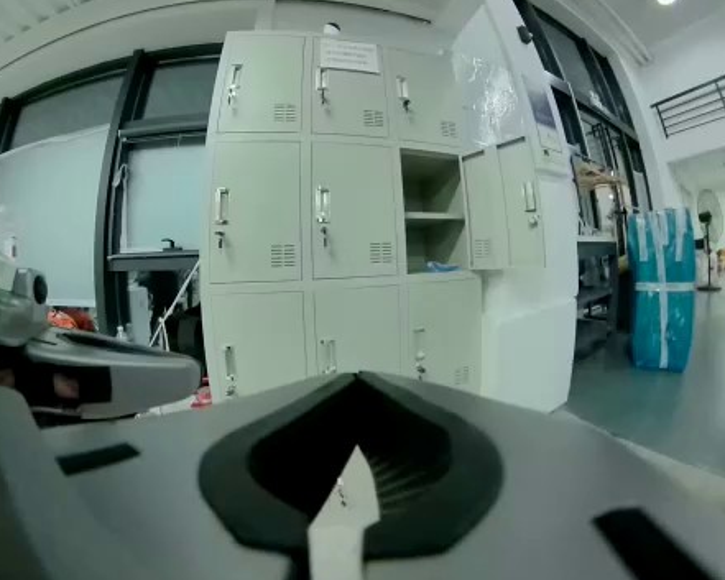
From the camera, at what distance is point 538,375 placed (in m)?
0.888

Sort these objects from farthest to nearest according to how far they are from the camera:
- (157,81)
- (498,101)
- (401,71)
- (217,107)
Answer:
1. (157,81)
2. (498,101)
3. (401,71)
4. (217,107)

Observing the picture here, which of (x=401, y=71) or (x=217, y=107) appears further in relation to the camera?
(x=401, y=71)

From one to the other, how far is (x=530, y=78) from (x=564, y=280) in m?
1.801

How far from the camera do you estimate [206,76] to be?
1.170 metres

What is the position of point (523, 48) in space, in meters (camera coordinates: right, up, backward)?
(1.460, 2.052, -1.333)

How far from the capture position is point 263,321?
673 millimetres

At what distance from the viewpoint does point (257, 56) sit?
0.567 metres

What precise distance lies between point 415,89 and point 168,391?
1.030 m

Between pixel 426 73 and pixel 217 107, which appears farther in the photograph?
pixel 426 73

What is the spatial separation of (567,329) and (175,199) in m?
2.159

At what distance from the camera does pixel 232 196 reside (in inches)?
24.22

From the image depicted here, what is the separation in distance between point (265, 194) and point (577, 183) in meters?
2.625

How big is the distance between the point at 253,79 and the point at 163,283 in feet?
4.046

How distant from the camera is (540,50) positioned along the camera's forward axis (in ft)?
5.712

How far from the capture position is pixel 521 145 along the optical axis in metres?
0.615

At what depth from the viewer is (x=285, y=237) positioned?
0.665m

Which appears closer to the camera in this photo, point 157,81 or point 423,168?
point 423,168

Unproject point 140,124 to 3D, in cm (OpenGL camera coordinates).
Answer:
(-141.8, 99.4, -102.1)

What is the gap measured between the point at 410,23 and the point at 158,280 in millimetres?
2383

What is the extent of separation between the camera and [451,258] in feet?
3.302

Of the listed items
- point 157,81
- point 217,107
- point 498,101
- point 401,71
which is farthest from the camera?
point 157,81

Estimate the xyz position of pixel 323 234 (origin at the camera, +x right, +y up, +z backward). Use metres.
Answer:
(-0.113, 0.159, -0.691)
